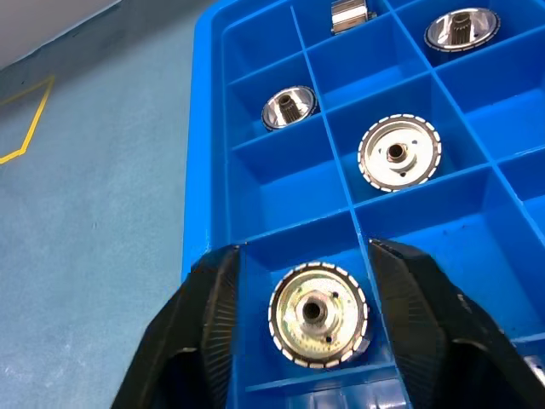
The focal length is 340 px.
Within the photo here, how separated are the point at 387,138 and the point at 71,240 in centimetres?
31.8

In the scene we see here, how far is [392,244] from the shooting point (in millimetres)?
94

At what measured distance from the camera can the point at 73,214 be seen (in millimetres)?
358

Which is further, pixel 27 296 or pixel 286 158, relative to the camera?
pixel 27 296

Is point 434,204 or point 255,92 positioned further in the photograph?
point 255,92

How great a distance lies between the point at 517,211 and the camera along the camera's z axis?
0.401ft

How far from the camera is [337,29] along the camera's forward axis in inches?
8.15

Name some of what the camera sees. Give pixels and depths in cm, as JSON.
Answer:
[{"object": "sixth", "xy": [318, 314], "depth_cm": 14.5}]

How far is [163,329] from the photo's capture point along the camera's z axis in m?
0.068

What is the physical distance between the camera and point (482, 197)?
0.146 metres

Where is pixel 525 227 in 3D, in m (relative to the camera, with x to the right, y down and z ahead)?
(0.091, 0.007, 0.120)

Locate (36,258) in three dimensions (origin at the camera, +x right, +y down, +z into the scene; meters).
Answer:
(-0.247, 0.053, 0.346)

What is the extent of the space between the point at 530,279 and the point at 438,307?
0.090 m

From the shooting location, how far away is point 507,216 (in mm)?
130

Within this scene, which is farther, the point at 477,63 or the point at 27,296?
the point at 27,296

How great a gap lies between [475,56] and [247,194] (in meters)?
0.130

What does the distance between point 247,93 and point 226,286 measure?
159 millimetres

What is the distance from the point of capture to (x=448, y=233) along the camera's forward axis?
15.9cm
